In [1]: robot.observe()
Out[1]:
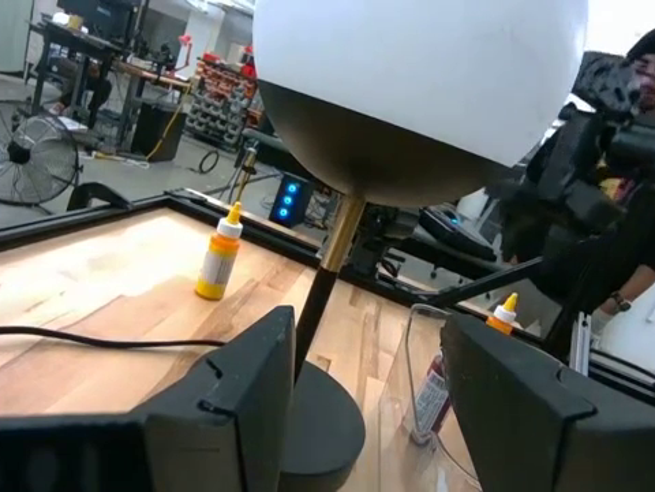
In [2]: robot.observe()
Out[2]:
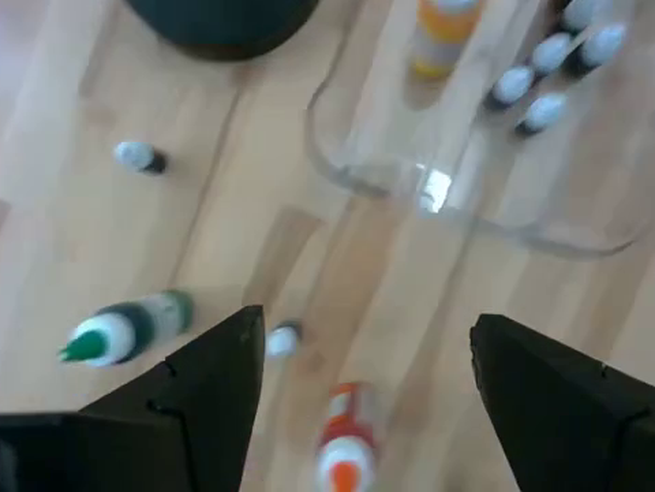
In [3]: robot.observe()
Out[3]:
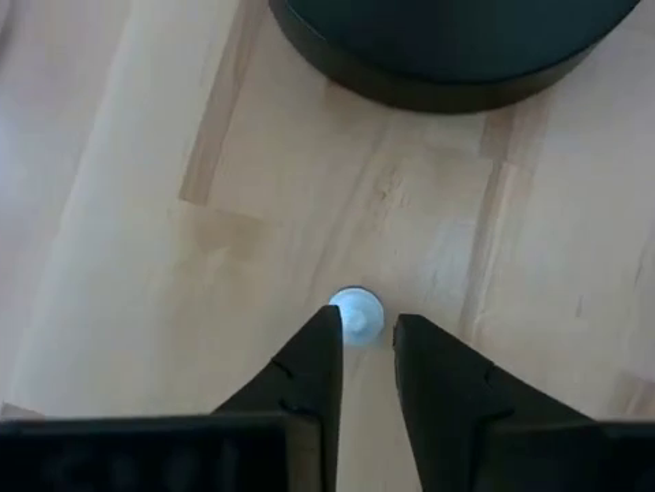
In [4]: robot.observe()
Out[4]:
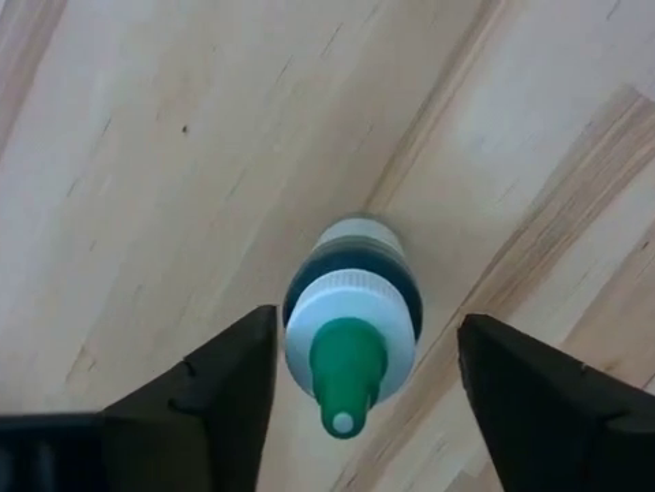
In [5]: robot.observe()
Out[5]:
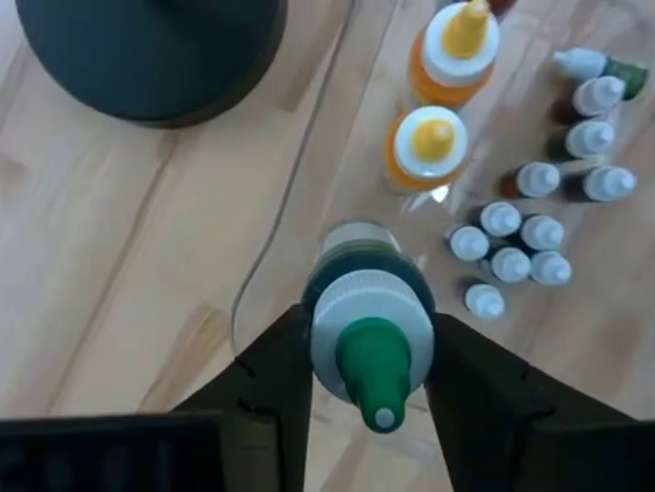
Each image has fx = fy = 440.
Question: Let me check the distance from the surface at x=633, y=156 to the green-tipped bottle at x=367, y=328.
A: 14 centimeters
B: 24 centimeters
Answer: B

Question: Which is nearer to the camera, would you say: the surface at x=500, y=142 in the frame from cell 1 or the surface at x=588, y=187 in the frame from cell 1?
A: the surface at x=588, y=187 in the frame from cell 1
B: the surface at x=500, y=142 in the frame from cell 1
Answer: B

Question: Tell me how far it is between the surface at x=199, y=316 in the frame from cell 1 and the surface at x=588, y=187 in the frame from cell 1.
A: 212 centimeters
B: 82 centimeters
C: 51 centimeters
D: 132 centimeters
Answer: C

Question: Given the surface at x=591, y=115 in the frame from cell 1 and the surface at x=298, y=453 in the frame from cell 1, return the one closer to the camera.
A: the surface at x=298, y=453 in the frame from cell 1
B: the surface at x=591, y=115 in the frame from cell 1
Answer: A

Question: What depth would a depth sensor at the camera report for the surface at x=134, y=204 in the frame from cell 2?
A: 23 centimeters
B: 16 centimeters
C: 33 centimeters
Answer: C

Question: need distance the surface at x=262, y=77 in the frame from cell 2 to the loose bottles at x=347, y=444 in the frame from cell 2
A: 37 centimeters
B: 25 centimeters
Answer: B

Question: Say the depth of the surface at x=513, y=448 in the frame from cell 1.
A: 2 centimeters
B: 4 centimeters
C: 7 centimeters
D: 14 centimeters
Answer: C

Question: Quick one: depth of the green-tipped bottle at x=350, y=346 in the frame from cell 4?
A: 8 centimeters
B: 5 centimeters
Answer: A

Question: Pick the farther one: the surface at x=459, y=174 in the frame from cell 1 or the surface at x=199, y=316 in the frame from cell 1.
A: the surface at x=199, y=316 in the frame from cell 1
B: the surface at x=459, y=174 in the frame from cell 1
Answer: A

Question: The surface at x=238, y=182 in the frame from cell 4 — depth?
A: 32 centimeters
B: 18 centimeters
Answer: B

